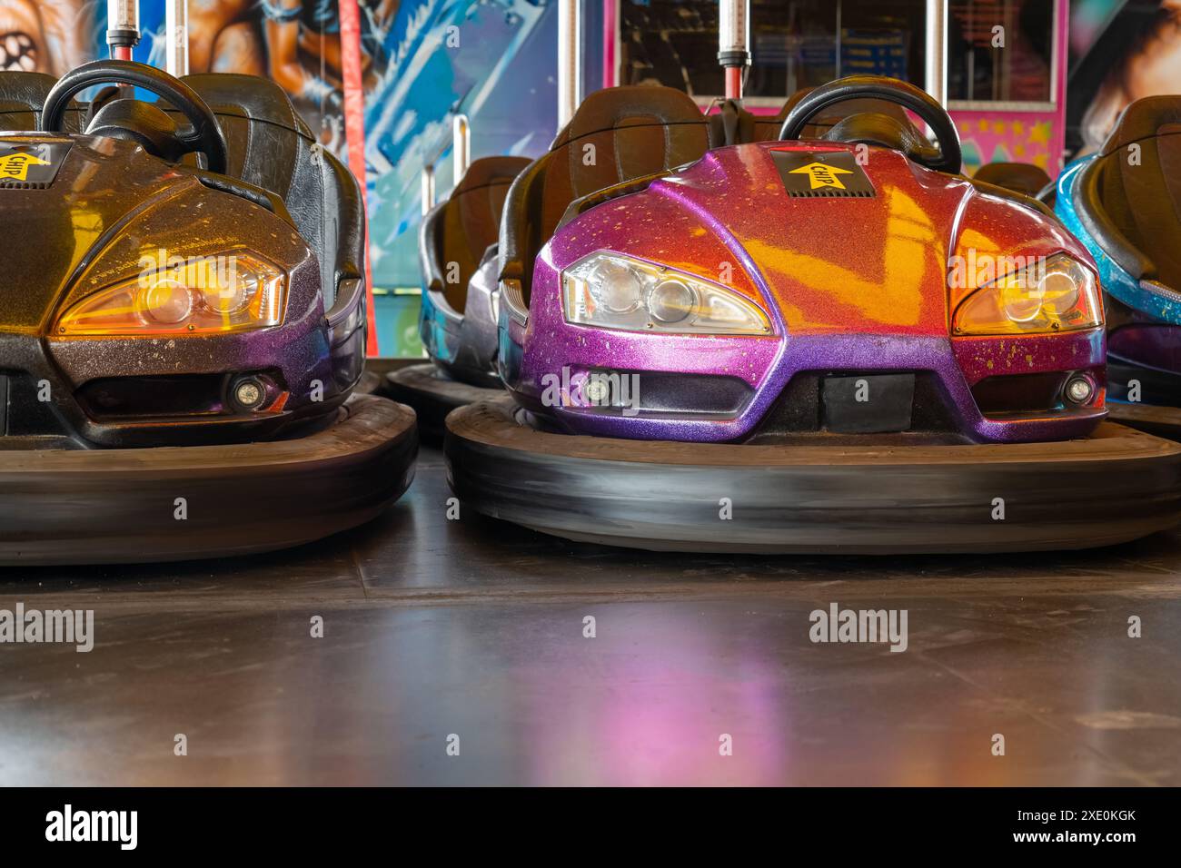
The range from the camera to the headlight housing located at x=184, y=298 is 275.9 cm.
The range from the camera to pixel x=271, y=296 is 284.1 cm.
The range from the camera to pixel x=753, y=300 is 279.9 cm.
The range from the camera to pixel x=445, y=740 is 211.3 cm.
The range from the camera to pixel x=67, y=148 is 297.4 cm.
